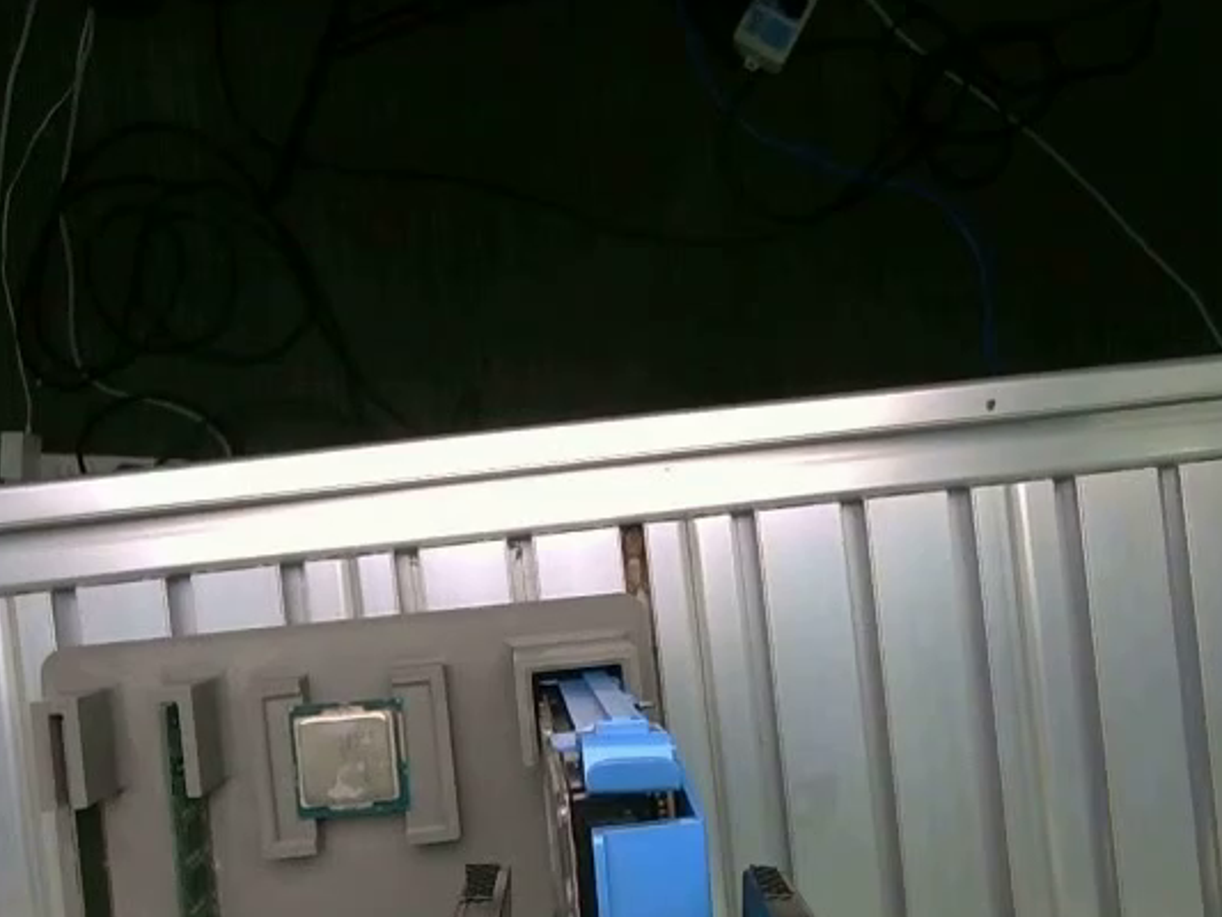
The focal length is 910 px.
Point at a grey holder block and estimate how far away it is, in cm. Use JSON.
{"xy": [420, 688], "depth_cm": 30.2}
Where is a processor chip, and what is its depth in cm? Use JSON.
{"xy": [349, 746], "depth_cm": 29.6}
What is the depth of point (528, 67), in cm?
113.8
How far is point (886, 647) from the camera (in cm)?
32.6
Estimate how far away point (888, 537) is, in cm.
32.6
